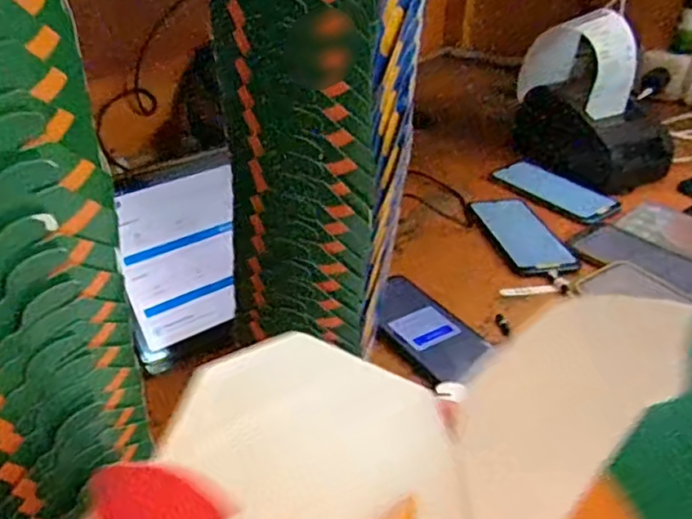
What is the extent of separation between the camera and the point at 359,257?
0.411m

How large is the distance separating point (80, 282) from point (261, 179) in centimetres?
16.3

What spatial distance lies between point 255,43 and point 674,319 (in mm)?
260

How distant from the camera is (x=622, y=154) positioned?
907 millimetres

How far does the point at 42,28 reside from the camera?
20.3cm

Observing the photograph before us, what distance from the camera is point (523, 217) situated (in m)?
0.812

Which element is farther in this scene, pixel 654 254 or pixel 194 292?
pixel 654 254

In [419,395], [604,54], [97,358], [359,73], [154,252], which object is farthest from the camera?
[604,54]

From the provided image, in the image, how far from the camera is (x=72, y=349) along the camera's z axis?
0.871ft

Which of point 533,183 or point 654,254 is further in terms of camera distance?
point 533,183

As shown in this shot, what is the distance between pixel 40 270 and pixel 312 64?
0.177 metres

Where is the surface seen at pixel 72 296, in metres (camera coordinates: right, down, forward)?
(-0.112, 0.015, 0.253)

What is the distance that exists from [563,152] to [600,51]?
15.3 centimetres

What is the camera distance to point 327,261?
0.412m

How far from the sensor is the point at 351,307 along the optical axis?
437 mm

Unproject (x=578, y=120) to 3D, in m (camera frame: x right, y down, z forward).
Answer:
(0.323, -0.195, 0.924)

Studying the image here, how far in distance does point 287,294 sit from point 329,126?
0.130m

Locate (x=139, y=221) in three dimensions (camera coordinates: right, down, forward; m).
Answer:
(-0.186, -0.035, 0.561)

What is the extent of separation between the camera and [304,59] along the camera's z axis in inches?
13.17

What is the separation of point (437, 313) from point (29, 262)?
1.502 ft

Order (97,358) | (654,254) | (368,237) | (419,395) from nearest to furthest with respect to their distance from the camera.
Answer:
(419,395)
(97,358)
(368,237)
(654,254)

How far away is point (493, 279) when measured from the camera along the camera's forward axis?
721 mm

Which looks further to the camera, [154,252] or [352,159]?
[154,252]
